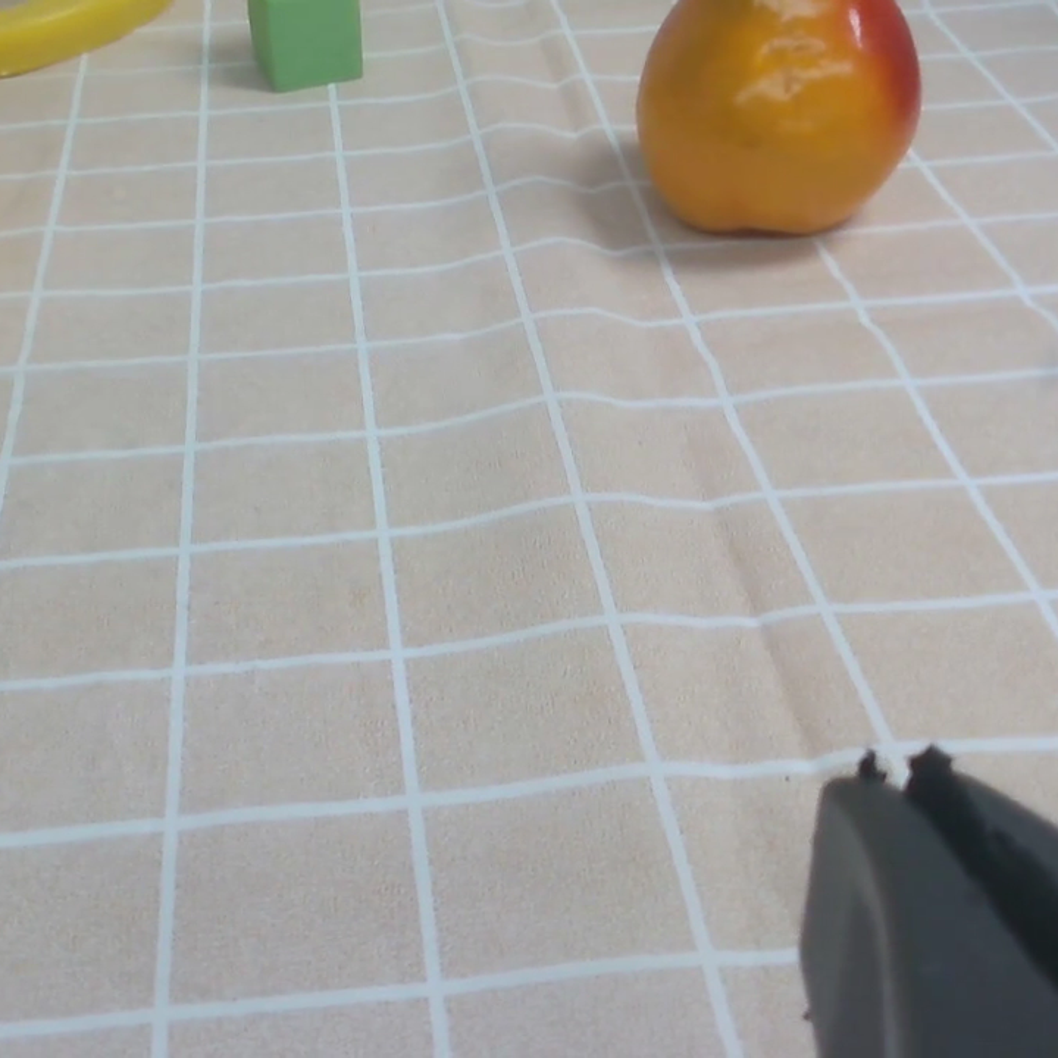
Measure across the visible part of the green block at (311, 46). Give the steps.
Actual span: about 4.1 cm
Edges: (253, 46), (360, 46)
Span in the image = 360 - 253 = 107 px
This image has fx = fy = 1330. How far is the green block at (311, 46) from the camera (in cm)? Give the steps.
Depth = focal length * actual span / span in the image = 1330 * 4.1 / 107 = 51.0 cm
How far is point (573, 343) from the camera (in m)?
0.379
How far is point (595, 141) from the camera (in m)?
0.468
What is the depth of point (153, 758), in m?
0.279
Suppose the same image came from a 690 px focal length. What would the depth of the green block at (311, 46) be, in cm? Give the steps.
Depth = focal length * actual span / span in the image = 690 * 4.1 / 107 = 26.4 cm
